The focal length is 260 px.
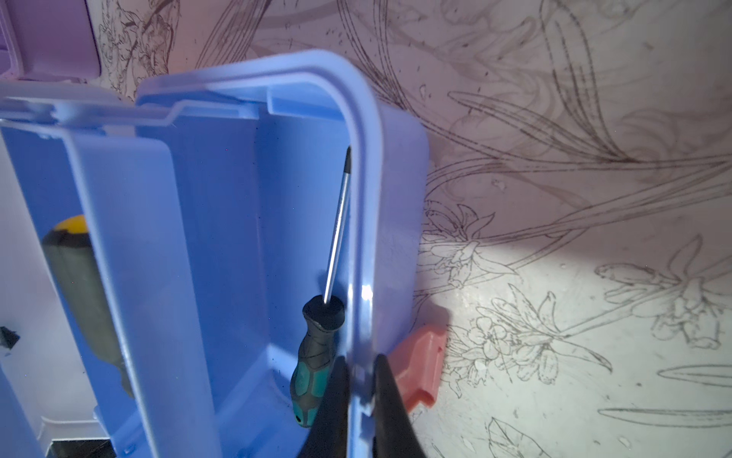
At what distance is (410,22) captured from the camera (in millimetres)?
121

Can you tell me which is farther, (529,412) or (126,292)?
(529,412)

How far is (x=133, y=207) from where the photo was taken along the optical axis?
0.275 ft

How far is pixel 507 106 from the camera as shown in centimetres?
10.8

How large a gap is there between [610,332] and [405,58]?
0.473 ft

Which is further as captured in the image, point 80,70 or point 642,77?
point 80,70

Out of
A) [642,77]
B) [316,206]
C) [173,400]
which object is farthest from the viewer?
[316,206]

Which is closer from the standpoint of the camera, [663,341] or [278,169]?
[663,341]

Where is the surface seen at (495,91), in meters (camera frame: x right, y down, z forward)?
(0.058, -0.053, 0.109)

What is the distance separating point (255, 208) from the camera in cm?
18.4

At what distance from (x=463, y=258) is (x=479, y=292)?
0.060ft

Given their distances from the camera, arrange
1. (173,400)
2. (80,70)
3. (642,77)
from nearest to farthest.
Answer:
1. (642,77)
2. (173,400)
3. (80,70)

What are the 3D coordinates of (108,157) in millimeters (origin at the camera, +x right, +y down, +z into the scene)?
(-75, -18, 76)

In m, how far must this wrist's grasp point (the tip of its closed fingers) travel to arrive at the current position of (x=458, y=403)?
0.097

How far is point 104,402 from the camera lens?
0.160m

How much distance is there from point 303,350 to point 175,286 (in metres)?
0.087

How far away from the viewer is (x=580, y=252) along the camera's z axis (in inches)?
4.17

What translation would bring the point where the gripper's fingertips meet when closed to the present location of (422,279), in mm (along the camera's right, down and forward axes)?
(36, -21, 53)

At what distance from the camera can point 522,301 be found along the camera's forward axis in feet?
0.401

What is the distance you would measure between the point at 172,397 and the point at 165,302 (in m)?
0.046

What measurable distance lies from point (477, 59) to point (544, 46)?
0.078 ft

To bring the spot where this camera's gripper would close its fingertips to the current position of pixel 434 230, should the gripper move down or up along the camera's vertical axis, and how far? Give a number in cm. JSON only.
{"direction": "up", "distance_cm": 4.8}

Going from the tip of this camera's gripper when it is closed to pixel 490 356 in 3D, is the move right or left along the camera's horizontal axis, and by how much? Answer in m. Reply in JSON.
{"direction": "right", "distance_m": 0.069}

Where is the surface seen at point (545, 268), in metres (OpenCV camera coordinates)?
(0.083, 0.018, 0.114)

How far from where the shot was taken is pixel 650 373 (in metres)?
0.103

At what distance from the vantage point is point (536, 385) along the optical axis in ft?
0.418

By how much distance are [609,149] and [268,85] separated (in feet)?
0.415
